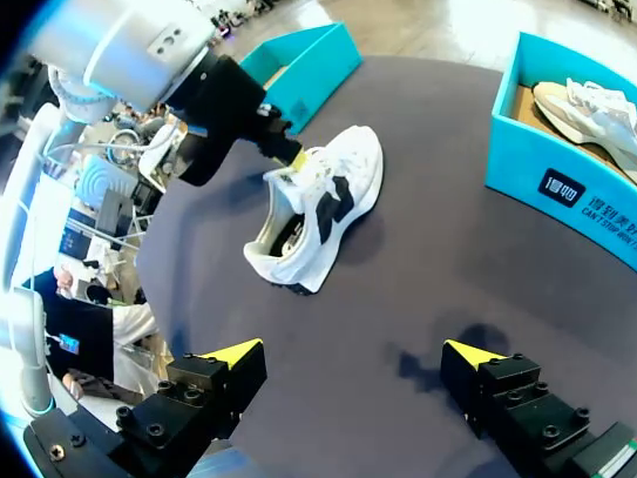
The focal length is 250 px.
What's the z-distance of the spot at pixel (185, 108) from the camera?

Around 6.5 in

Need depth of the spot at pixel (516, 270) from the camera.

Around 9.5 in

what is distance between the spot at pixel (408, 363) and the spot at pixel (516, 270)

Around 7.5 in

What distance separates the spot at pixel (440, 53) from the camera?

Around 56.8 in

